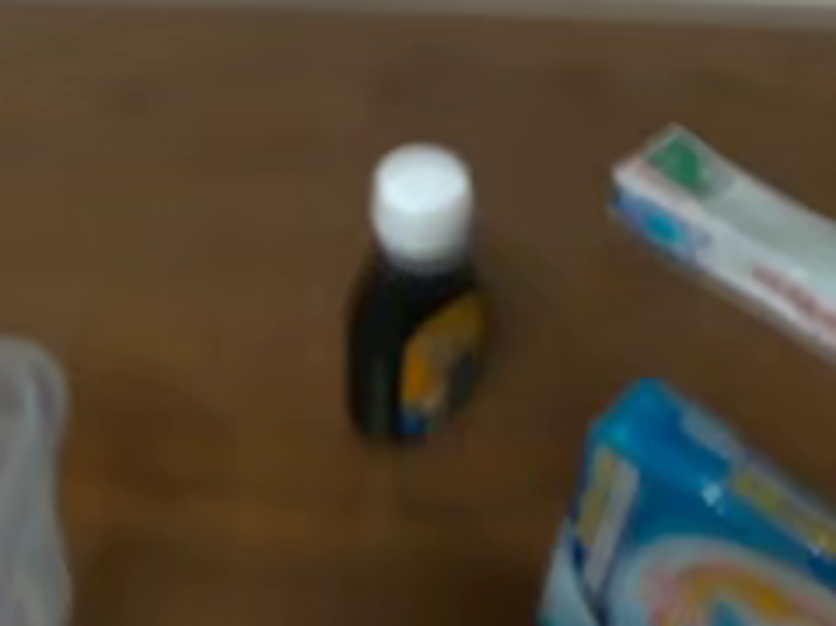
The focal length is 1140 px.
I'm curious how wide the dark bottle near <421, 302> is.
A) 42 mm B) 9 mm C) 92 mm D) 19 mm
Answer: A)
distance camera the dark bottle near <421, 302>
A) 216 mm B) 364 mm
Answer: B)
